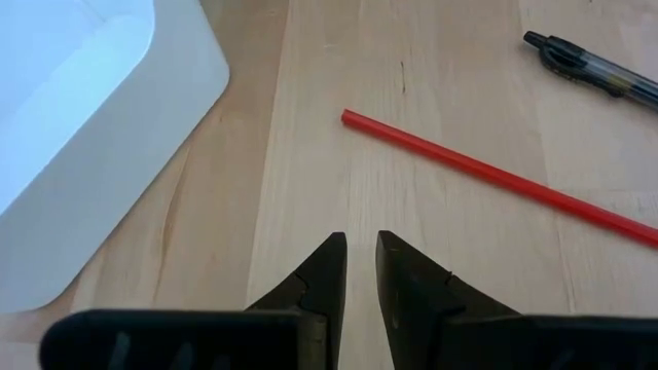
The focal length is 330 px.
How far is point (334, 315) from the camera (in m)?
0.061
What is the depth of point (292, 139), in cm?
18.4
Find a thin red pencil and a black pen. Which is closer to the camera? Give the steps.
Thin red pencil: pixel (601, 217), depth: about 14.3 cm
Black pen: pixel (568, 60), depth: about 16.7 cm
Compare the depths: 14.3 < 16.7
Closer to the camera: thin red pencil
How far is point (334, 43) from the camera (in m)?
0.203
